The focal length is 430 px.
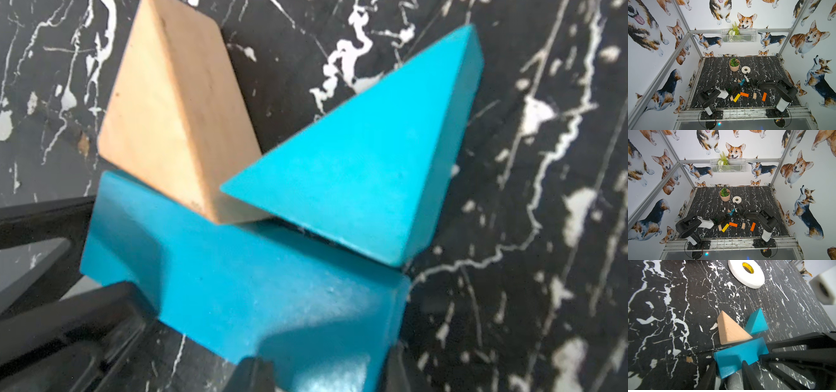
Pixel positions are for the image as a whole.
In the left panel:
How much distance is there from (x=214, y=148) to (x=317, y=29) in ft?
0.14

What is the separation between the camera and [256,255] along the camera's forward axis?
9.3 centimetres

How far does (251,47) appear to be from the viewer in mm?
121

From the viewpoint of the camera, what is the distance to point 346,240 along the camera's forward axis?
3.03 inches

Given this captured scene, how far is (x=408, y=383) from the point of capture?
0.280ft

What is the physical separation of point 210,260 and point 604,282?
0.08 meters

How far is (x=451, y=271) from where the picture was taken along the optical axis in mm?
98

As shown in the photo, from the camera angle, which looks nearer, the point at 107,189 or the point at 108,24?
the point at 107,189

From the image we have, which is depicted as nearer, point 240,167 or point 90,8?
point 240,167

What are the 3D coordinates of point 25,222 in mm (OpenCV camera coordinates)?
(-75, 6, 114)

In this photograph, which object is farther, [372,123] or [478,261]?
[478,261]

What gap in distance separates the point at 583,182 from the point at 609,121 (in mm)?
13

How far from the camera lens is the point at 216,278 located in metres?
0.10

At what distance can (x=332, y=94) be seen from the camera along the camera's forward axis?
0.11 metres

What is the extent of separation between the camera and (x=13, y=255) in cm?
16.7

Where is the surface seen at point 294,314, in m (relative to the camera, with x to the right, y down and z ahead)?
(-0.004, 0.022, 0.091)

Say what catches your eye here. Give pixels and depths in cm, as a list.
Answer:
- wood triangle (171,117): 9.4 cm

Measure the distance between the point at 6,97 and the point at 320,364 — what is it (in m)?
0.16
